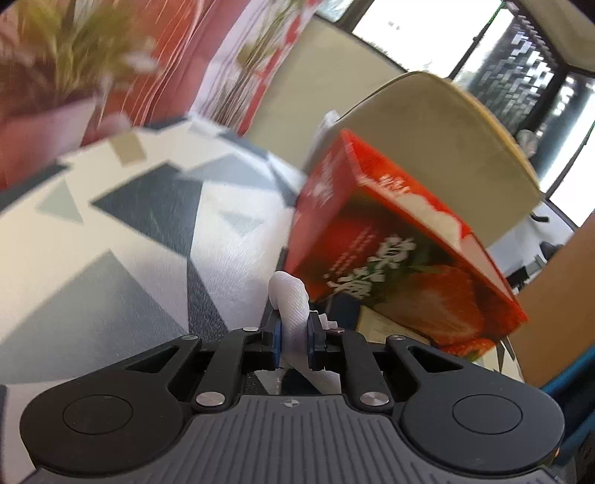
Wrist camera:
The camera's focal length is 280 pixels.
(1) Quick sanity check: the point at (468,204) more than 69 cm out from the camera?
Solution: no
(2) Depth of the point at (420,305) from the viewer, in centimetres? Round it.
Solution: about 26 cm
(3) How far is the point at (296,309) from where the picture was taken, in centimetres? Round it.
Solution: about 14 cm
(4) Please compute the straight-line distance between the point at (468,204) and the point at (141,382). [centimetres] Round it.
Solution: about 57 cm
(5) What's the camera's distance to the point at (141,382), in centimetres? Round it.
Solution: about 6 cm
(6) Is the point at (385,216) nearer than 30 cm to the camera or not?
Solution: yes
